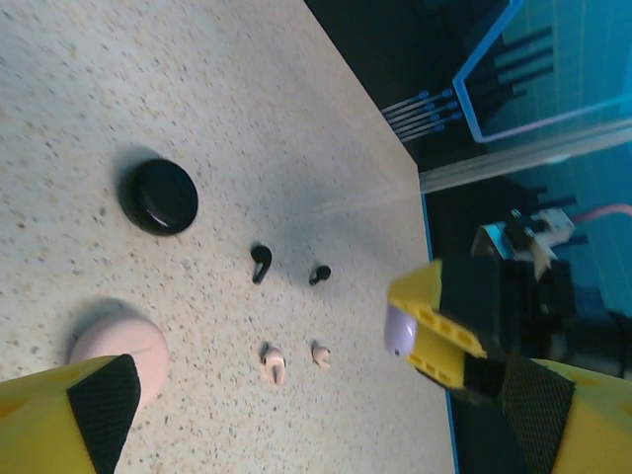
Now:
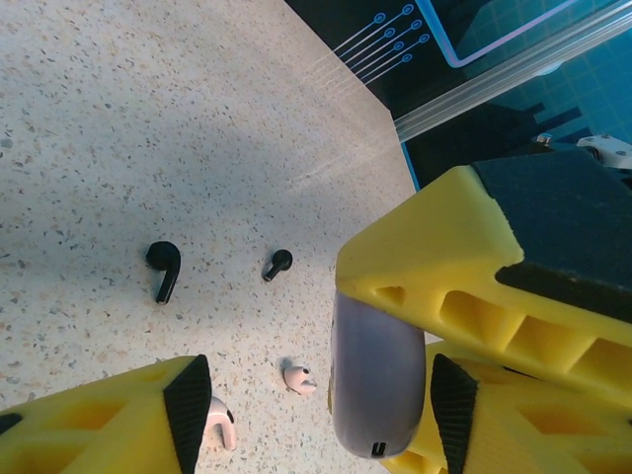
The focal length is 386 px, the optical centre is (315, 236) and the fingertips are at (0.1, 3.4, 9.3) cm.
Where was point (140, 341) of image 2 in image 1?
[243, 303]
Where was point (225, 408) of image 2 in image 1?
[282, 356]
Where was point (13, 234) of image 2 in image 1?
[197, 226]
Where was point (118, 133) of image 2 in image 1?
[246, 171]
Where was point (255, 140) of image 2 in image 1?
[317, 182]
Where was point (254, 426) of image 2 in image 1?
[291, 376]
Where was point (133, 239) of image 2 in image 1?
[246, 240]
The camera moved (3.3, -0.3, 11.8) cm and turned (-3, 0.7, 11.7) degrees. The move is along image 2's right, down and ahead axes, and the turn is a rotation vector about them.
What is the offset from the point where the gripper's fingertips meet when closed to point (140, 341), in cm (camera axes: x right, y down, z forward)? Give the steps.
Match in image 1: (243, 303)
Lens distortion: small
Without the rotation = (243, 303) rotated by (3, -0.7, -11.7) degrees = (252, 296)
Parallax in x = 252 - 140 = 112 px
Pixels from centre = 252 - 315 = -63 px
Depth = (focal length * move right - pixels from centre * move ahead) / parallax = (386 * 3.3 - (-63) * 11.8) / 112 = (1273.8 - (-743.4)) / 112 = 2017.2 / 112 = 18.0 cm
Right of the camera = (x - centre x) * depth / focal length = (140 - 315) * 18.0 / 386 = -8.2 cm
Down from the camera = (y - centre y) * depth / focal length = (341 - 236) * 18.0 / 386 = 4.9 cm
From the fingertips = (right, down, depth) - fingertips = (-8.2, 4.9, 18.0) - (0.1, 3.4, 9.3) = (-8.3, 1.5, 8.7) cm
Between the fingers? no
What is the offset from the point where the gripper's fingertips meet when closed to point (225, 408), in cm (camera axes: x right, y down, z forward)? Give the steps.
Match in image 1: (282, 356)
Lens distortion: small
Without the rotation = (282, 356) rotated by (3, -0.7, -11.7) degrees = (300, 339)
Parallax in x = 300 - 225 = 75 px
Pixels from centre = 300 - 315 = -15 px
Depth = (focal length * move right - pixels from centre * move ahead) / parallax = (386 * 3.3 - (-15) * 11.8) / 75 = (1273.8 - (-177)) / 75 = 1450.8 / 75 = 19.3 cm
Right of the camera = (x - centre x) * depth / focal length = (225 - 315) * 19.3 / 386 = -4.5 cm
Down from the camera = (y - centre y) * depth / focal length = (408 - 236) * 19.3 / 386 = 8.6 cm
From the fingertips = (right, down, depth) - fingertips = (-4.5, 8.6, 19.3) - (0.1, 3.4, 9.3) = (-4.6, 5.2, 10.0) cm
Between the fingers? no
